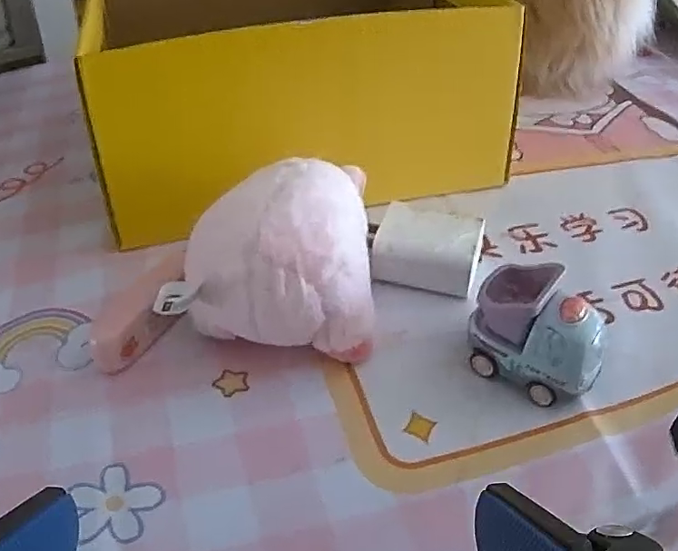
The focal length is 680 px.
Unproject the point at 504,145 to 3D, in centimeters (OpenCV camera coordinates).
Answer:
(9.9, -7.8, 39.3)

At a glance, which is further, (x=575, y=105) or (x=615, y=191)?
(x=575, y=105)

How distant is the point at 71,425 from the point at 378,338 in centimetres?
14.3

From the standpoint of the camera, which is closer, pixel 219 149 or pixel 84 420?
pixel 84 420

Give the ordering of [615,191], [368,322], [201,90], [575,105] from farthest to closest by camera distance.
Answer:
[575,105]
[615,191]
[201,90]
[368,322]

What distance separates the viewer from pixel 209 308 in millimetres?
273

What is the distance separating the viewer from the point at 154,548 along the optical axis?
0.225 m

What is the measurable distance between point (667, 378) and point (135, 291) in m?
0.251

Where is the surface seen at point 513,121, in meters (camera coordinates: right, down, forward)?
(0.103, -0.091, 0.384)

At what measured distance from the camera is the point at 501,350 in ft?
0.915

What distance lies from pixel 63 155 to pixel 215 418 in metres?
0.279

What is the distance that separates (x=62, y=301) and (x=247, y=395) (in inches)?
4.80

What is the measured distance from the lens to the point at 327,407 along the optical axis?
27.9 cm

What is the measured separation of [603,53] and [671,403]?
13.33 inches

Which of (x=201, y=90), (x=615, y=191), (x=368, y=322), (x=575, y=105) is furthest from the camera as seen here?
(x=575, y=105)

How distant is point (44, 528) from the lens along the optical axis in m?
0.110

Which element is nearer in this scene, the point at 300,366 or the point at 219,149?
the point at 300,366

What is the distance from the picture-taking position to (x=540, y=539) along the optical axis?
10.5 centimetres

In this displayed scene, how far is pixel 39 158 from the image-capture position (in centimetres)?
45.6

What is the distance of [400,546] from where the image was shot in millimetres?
227

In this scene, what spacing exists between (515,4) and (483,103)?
0.197ft

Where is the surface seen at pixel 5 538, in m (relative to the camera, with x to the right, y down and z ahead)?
(-0.053, 0.042, 0.094)

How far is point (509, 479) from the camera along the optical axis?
9.81 inches
